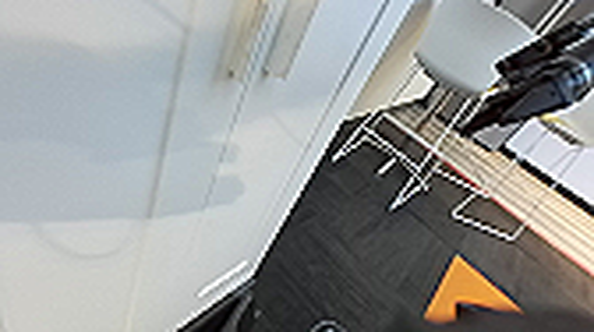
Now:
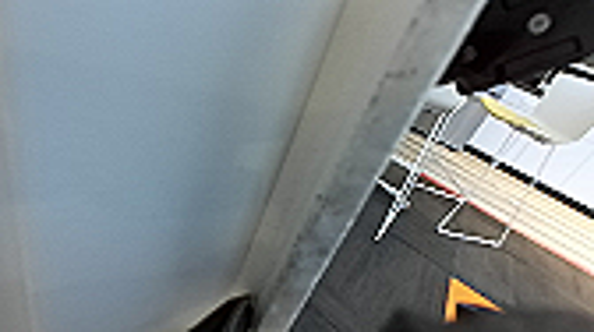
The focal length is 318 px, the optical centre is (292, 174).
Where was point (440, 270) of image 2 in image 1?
[446, 246]
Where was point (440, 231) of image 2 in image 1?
[454, 215]
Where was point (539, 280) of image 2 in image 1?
[545, 277]
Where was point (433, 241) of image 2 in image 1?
[446, 224]
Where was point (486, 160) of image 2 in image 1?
[519, 164]
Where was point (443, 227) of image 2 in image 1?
[458, 213]
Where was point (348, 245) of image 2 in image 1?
[361, 207]
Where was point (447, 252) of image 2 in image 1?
[457, 234]
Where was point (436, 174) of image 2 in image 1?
[463, 167]
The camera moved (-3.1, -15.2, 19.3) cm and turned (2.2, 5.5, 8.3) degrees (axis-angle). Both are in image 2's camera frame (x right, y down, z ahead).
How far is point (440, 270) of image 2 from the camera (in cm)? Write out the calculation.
Match in image 1: (446, 246)
Lens distortion: small
Without the rotation = (446, 246) rotated by (-2.2, -5.5, -8.3) degrees = (420, 235)
Shift in y = 235 − 270 = -35 px
Pixels from centre = 235 − 174 = 61 px
Depth = (focal length × move down − pixels from centre × move ahead) / shift = (318 × (-15.2) − 61 × 19.3) / (-35) = (-4833.6 − 1177.3) / (-35) = -6010.9 / (-35) = 171.7 cm
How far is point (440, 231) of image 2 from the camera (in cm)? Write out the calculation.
Match in image 1: (454, 215)
Lens distortion: small
Without the rotation = (454, 215) rotated by (-2.2, -5.5, -8.3) degrees = (423, 205)
Shift in y = 205 − 231 = -26 px
Pixels from centre = 205 − 174 = 31 px
Depth = (focal length × move down − pixels from centre × move ahead) / shift = (318 × (-15.2) − 31 × 19.3) / (-26) = (-4833.6 − 598.3) / (-26) = -5431.9 / (-26) = 208.9 cm
